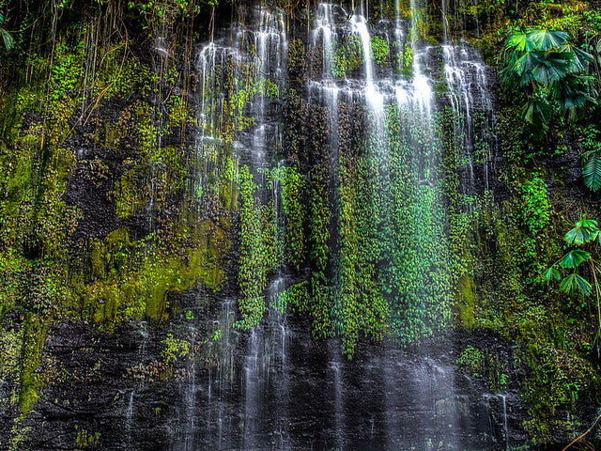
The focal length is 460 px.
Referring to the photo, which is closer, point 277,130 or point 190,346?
point 190,346

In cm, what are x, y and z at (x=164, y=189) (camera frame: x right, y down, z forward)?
(-199, -52, 672)

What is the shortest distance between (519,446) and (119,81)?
7.78m

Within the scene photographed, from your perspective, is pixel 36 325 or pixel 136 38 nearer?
pixel 36 325

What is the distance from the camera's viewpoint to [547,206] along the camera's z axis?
724cm

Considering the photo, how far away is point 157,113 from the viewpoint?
7.05 m

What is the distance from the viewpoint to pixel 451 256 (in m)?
6.93

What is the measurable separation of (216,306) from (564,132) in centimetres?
611

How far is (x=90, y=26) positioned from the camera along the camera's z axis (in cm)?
724

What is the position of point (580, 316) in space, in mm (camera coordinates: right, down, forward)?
(4044, 1322, 6809)

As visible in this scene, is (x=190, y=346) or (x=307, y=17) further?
(x=307, y=17)

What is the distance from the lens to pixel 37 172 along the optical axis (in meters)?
6.42

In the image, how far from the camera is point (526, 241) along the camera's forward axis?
279 inches

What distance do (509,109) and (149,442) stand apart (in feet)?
23.9

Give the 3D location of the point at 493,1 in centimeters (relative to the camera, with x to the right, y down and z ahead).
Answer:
(344, -400, 858)

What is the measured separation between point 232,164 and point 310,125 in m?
1.36

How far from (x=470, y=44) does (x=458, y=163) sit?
7.74 feet

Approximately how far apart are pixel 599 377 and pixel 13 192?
852cm

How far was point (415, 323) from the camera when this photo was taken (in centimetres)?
657

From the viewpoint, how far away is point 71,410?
5553 millimetres

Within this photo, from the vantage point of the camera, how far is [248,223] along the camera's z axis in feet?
22.2
